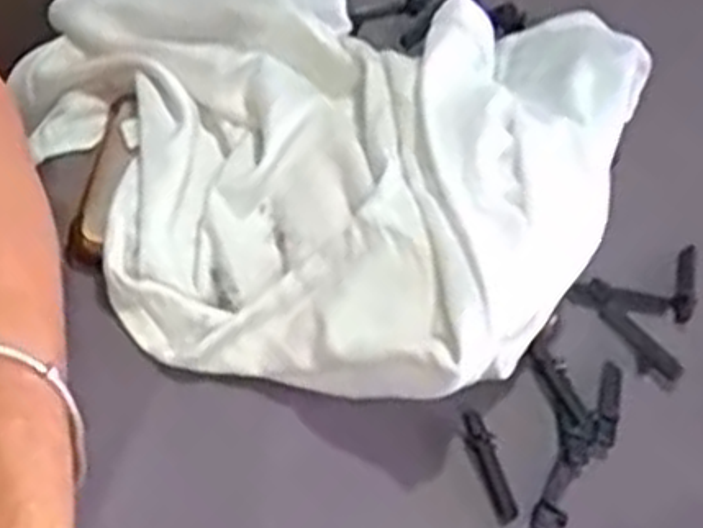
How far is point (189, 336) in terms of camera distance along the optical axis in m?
0.375

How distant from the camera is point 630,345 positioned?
1.332 feet

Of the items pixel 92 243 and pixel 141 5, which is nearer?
pixel 92 243

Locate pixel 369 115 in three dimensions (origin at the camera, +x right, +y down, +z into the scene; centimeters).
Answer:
(0.6, -5.0, 39.7)

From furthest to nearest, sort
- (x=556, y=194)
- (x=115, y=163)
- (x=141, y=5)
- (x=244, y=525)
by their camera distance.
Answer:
1. (x=141, y=5)
2. (x=115, y=163)
3. (x=556, y=194)
4. (x=244, y=525)

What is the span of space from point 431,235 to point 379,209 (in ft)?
0.062

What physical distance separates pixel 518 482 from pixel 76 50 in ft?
0.771

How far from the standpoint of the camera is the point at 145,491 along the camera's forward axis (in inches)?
13.56

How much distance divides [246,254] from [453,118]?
0.263 ft

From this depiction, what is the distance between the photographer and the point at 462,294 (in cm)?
34.8

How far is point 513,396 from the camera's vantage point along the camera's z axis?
38.8 centimetres

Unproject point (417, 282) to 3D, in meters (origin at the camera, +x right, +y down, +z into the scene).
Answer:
(0.019, 0.006, 0.353)

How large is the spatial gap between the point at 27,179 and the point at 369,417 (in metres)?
0.130

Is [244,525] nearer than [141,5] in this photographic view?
Yes

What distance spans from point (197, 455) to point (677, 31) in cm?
38.5

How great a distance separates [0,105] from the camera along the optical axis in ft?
1.185

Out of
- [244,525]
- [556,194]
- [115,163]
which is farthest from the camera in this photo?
[115,163]

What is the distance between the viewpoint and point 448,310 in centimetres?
34.8

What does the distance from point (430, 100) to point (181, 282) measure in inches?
3.98

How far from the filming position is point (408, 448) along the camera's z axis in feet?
1.214

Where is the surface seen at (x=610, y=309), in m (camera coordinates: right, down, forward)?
(0.089, 0.016, 0.414)

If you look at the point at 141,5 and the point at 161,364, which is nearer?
the point at 161,364

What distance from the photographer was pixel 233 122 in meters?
0.413
